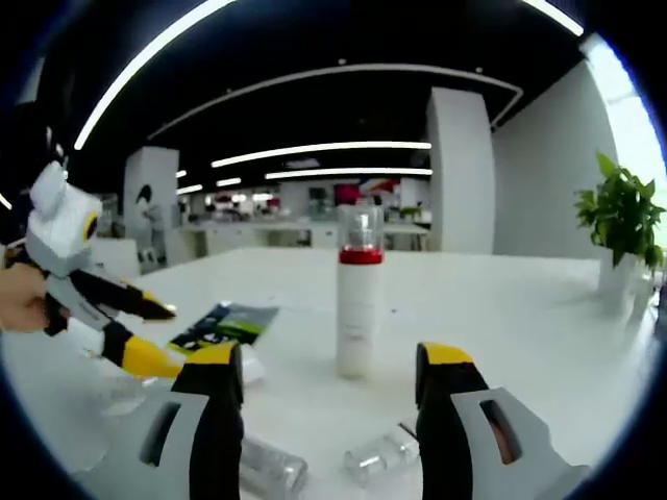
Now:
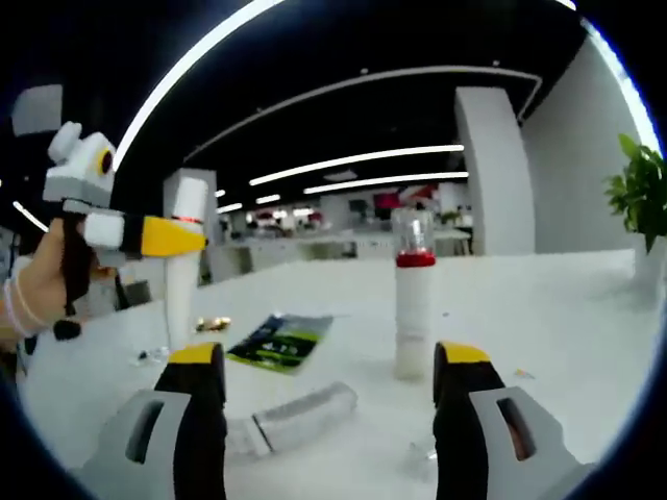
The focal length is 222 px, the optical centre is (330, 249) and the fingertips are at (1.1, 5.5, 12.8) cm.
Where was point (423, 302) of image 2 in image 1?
[365, 301]
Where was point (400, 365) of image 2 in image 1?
[341, 364]
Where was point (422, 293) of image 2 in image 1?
[365, 291]
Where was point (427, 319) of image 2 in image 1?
[369, 318]
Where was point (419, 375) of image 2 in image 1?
[359, 375]
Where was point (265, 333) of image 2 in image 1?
[210, 323]
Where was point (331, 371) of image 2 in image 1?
[272, 366]
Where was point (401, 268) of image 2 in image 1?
[344, 264]
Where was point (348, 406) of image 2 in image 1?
[287, 406]
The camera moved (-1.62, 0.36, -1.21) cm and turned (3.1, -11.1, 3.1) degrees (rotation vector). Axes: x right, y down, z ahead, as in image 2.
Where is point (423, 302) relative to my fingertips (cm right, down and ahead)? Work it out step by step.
In image 1: (365, 301)
Lens distortion: too large to triangulate
Estimated depth: about 17.9 cm
Right of the camera: about 8.2 cm
Down from the camera: about 4.7 cm
From the fingertips = (right, down, depth) - fingertips = (8.2, 4.7, 17.9) - (1.1, 5.5, 12.8) = (7.1, -0.8, 5.1) cm
Would the fingertips close on that exact spot? no
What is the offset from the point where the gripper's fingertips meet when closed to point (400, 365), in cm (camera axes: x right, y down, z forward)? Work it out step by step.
In image 1: (341, 364)
Lens distortion: too large to triangulate
Estimated depth: about 19.1 cm
Right of the camera: about 7.0 cm
Down from the camera: about 11.5 cm
From the fingertips = (right, down, depth) - fingertips = (7.0, 11.5, 19.1) - (1.1, 5.5, 12.8) = (5.9, 6.0, 6.3) cm
Would the fingertips close on that exact spot? no
